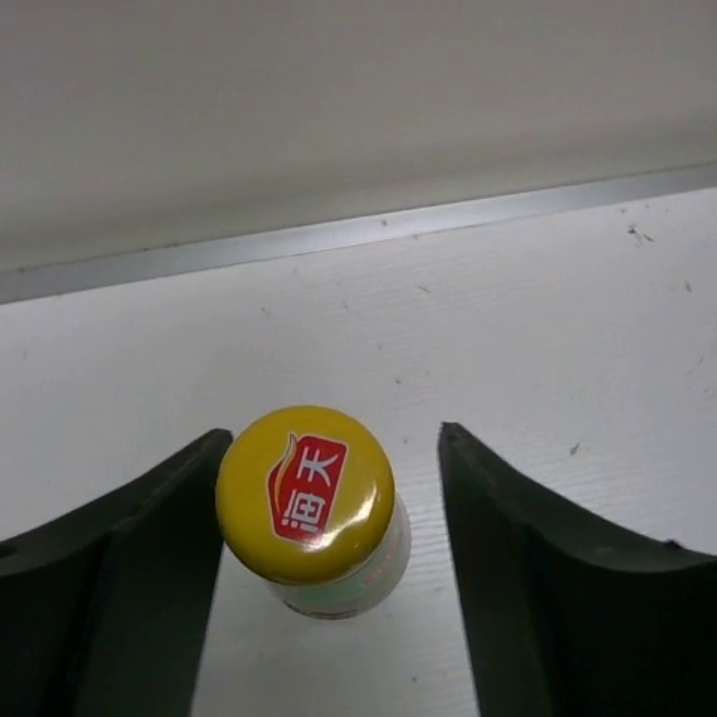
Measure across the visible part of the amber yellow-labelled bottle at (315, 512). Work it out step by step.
Physical size ≈ 3.1 cm
Endpoints: (227, 542), (393, 487)
Apparent size = √((393 − 227)² + (542 − 487)²) = 175 px
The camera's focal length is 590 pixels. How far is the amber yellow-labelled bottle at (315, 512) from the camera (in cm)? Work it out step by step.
Distance = focal length × physical size / apparent size = 590 × 3.1 / 175 = 10.5 cm
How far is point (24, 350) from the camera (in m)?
0.321
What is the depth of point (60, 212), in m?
0.321
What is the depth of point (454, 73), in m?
0.278
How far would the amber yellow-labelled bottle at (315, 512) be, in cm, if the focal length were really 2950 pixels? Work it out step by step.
Distance = focal length × physical size / apparent size = 2950 × 3.1 / 175 = 52.3 cm
